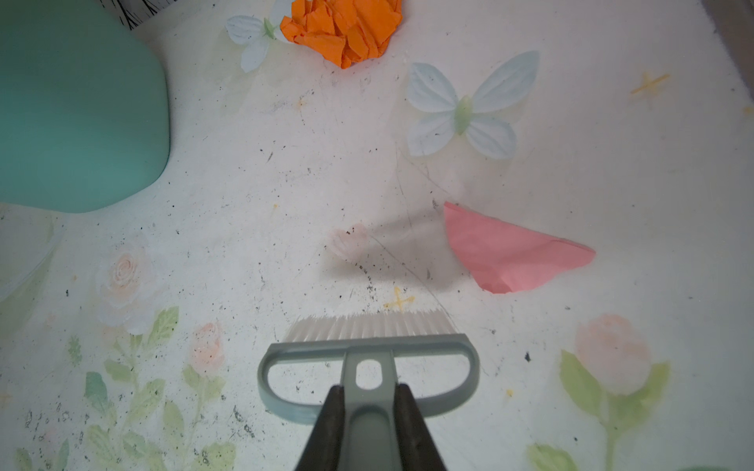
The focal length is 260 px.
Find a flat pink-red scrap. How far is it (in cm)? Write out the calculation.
Pixel: (509, 252)
Edge pixels: (500, 293), (520, 227)
Span in the image = sqrt((520 - 500)**2 + (293 - 227)**2) = 69 px
Real span ~ 4.9 cm
Depth = focal length * real span / span in the image = 260 * 4.9 / 69 = 18.5 cm
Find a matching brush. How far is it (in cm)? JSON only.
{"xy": [369, 358], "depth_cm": 11.5}
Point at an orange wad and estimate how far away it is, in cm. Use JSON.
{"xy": [343, 28], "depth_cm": 24.9}
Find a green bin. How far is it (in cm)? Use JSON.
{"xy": [74, 122], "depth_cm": 22.9}
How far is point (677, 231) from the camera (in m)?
0.170
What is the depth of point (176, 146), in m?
0.312
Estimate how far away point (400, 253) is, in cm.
21.9
